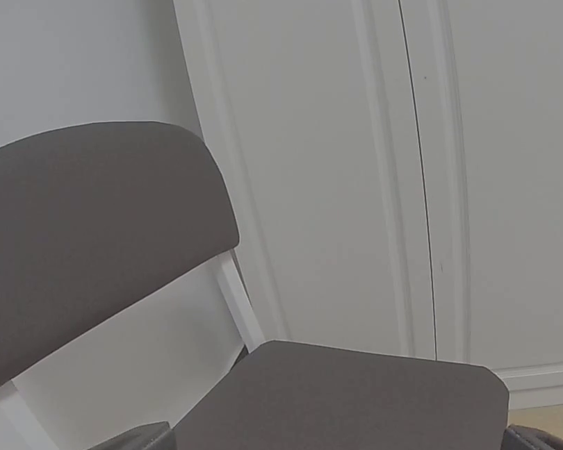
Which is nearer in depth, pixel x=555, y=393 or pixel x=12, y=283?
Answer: Pixel x=12, y=283
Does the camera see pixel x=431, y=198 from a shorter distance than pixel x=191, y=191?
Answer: No
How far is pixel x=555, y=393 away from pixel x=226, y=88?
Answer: 1.008 m
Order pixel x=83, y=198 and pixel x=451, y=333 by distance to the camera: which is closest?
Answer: Pixel x=83, y=198
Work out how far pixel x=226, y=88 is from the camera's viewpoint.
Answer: 0.655 m
